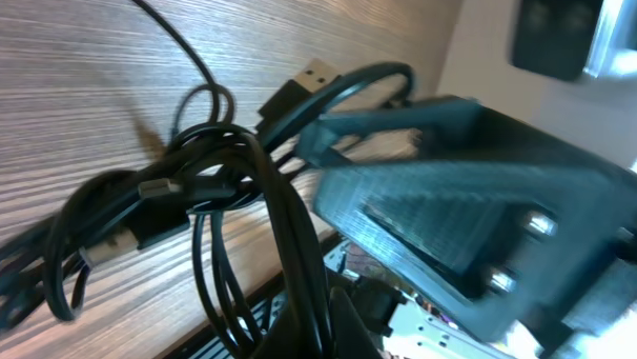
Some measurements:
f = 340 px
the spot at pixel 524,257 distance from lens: 10cm.
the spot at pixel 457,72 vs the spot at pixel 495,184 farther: The spot at pixel 457,72.
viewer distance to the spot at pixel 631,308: 10cm.
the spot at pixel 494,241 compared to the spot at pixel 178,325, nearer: The spot at pixel 494,241.
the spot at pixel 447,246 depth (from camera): 11cm.
